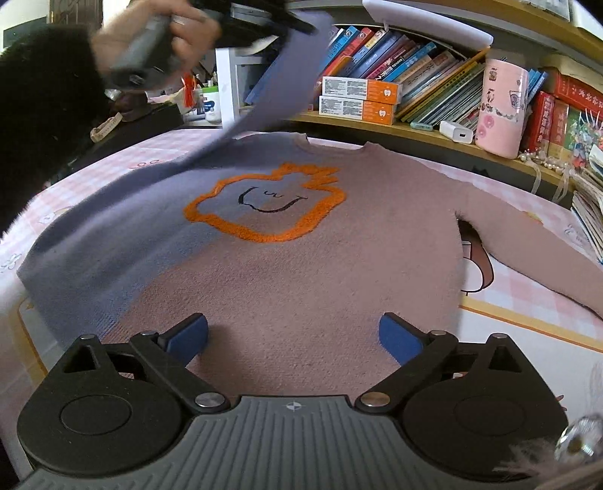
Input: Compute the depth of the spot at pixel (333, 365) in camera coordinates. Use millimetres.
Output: about 132 mm
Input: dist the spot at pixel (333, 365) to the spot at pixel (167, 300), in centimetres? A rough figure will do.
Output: about 11 cm
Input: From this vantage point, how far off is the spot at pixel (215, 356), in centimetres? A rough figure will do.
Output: about 13 cm
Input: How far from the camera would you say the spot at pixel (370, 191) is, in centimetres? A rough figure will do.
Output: about 29 cm
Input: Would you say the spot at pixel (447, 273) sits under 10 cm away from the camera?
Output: no
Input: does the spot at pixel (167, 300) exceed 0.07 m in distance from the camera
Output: yes
